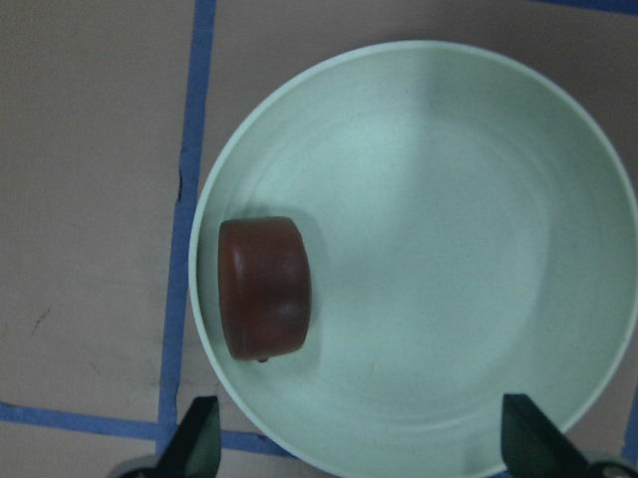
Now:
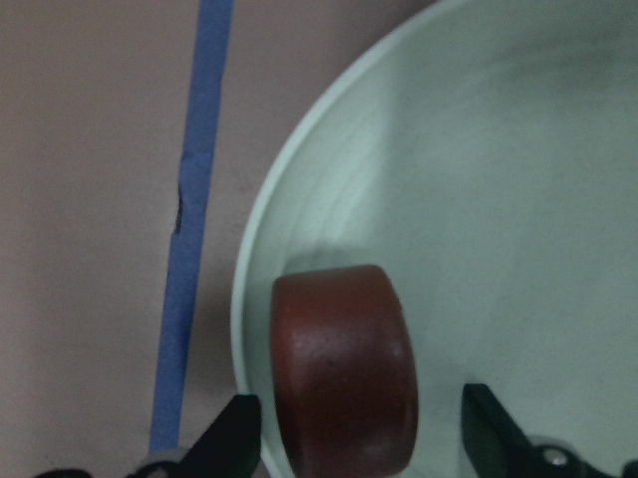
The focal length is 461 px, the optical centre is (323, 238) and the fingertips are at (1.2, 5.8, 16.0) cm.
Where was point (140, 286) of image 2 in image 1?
[155, 238]
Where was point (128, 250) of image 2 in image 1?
[147, 214]
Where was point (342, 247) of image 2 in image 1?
[265, 206]
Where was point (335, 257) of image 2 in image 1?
[260, 211]
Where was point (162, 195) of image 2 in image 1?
[169, 176]
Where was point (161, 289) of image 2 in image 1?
[169, 239]
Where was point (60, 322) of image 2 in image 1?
[101, 265]
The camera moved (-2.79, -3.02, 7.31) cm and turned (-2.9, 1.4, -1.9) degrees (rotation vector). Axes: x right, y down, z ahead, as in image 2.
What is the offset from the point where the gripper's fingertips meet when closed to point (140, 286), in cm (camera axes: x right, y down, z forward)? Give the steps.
Same point in image 1: (155, 238)
Lens distortion: small
Corrected for the turn = (155, 238) rotated by (2.9, -1.4, 1.9) degrees = (142, 209)
Disparity in y = 209 - 286 = -77 px
Pixels from centre = 209 - 238 = -29 px
Depth = (focal length · move down - pixels from centre · move ahead) / disparity = (461 · (-3.02) - (-29) · 7.31) / (-77) = (-1392.22 - (-211.99)) / (-77) = -1180.23 / (-77) = 15.3 cm
Right of the camera = (x - centre x) · depth / focal length = (140 - 323) · 15.3 / 461 = -6.1 cm
Down from the camera = (y - centre y) · depth / focal length = (286 - 238) · 15.3 / 461 = 1.6 cm
Offset = (right, down, depth) - fingertips = (-6.1, 1.6, 15.3) - (1.2, 5.8, 16.0) = (-7.3, -4.2, -0.7) cm
Between the fingers? no
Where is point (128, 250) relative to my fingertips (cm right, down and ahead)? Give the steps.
Same point in image 1: (147, 214)
Lens distortion: small
Corrected for the turn = (147, 214) rotated by (2.9, -1.4, 1.9) degrees = (134, 184)
Disparity in y = 184 - 250 = -66 px
Pixels from centre = 184 - 238 = -54 px
Depth = (focal length · move down - pixels from centre · move ahead) / disparity = (461 · (-3.02) - (-54) · 7.31) / (-66) = (-1392.22 - (-394.74)) / (-66) = -997.48 / (-66) = 15.1 cm
Right of the camera = (x - centre x) · depth / focal length = (128 - 323) · 15.1 / 461 = -6.4 cm
Down from the camera = (y - centre y) · depth / focal length = (250 - 238) · 15.1 / 461 = 0.4 cm
Offset = (right, down, depth) - fingertips = (-6.4, 0.4, 15.1) - (1.2, 5.8, 16.0) = (-7.6, -5.4, -0.9) cm
Between the fingers? no
